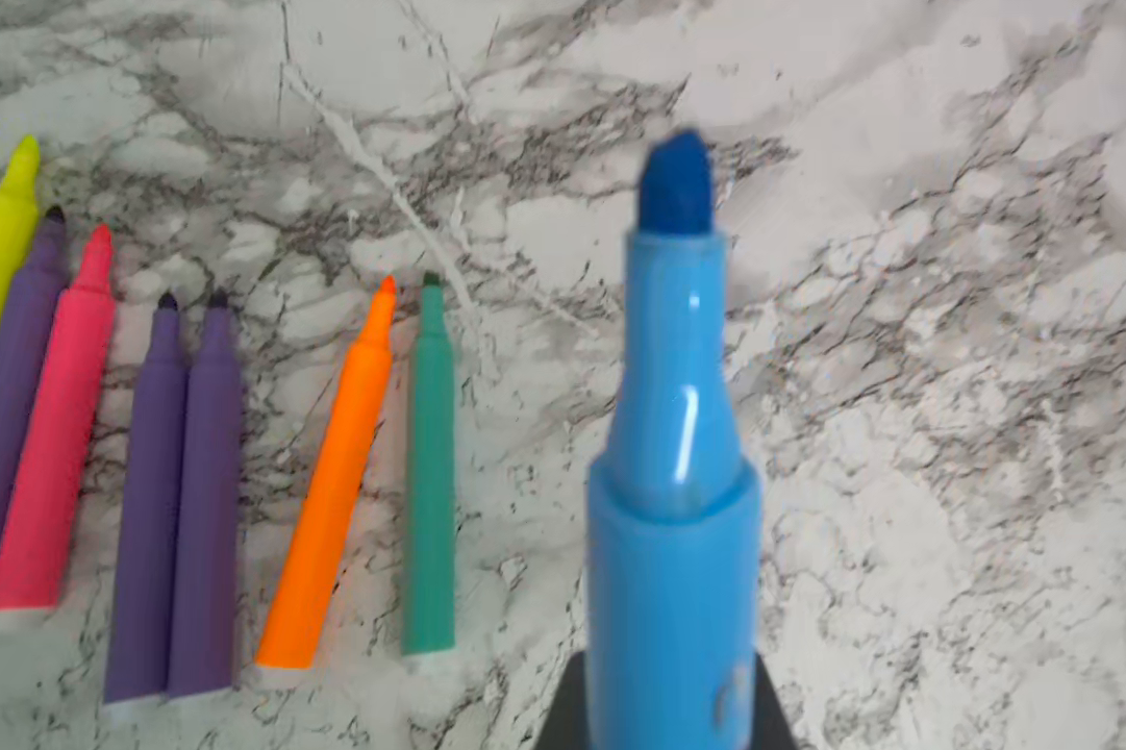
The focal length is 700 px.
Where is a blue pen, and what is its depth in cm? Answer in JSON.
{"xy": [677, 495], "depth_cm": 5.6}
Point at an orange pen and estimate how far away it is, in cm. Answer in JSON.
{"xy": [295, 621], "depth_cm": 20.6}
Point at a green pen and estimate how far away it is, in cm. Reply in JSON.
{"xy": [427, 565], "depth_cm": 21.6}
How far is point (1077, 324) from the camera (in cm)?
28.4
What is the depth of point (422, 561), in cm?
21.6
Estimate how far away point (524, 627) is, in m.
0.224
